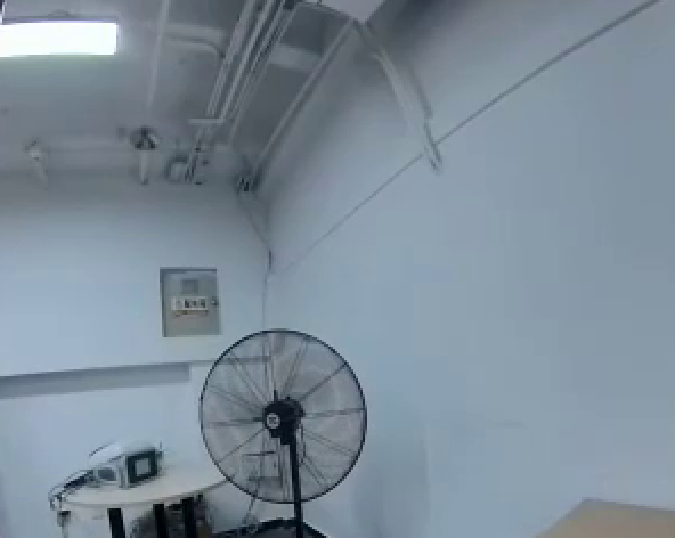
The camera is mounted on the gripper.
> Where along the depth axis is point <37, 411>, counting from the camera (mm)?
1758 mm
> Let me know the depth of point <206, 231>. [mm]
2947 mm
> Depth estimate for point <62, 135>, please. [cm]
221.7 cm
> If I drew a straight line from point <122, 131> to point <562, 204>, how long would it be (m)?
2.798 m
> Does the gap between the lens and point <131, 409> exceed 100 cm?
yes
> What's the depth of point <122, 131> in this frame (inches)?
95.2 in
